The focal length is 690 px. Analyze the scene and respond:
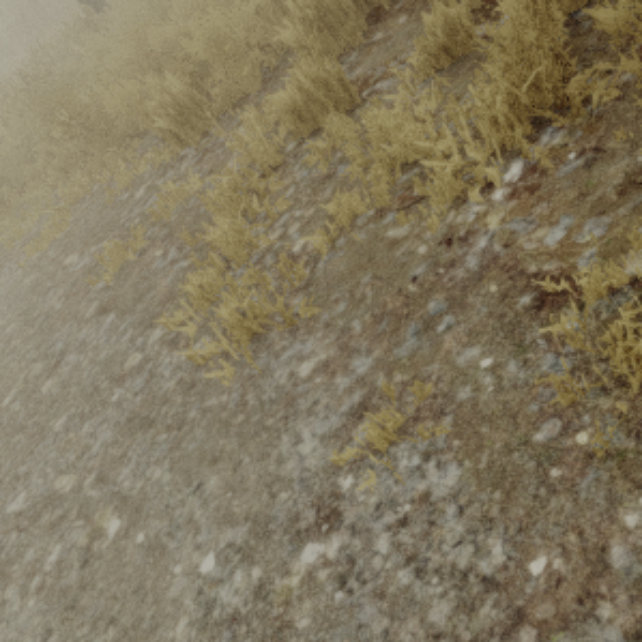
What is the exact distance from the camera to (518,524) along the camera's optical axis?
5.20ft

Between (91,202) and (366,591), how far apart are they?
6027mm

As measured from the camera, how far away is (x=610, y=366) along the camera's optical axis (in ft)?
5.47

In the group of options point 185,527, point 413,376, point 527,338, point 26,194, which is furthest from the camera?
point 26,194

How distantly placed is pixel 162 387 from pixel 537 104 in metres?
2.11

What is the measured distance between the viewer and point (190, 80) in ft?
20.1

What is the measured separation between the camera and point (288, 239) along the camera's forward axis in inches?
142

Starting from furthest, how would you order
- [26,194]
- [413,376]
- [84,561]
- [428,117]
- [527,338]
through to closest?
[26,194]
[428,117]
[84,561]
[413,376]
[527,338]

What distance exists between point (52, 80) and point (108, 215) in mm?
5256

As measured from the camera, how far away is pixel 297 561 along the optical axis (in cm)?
202

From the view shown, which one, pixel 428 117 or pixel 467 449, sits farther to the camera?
pixel 428 117

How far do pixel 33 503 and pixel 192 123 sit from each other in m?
3.51

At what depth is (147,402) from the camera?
3.44 meters

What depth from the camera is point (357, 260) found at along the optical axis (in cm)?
299

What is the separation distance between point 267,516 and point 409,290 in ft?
3.18

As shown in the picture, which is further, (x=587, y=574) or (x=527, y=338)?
(x=527, y=338)

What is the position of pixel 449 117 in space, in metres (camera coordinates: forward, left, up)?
(3.14, -0.59, 0.88)

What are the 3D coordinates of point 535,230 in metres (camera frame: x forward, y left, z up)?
(2.32, -0.74, 0.30)

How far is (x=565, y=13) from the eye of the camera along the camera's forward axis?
3.20 metres

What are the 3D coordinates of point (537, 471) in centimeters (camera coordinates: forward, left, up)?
(166, -55, -38)

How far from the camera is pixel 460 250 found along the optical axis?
2539 mm

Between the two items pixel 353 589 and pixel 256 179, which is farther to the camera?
pixel 256 179

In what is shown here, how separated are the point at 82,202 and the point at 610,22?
6151mm
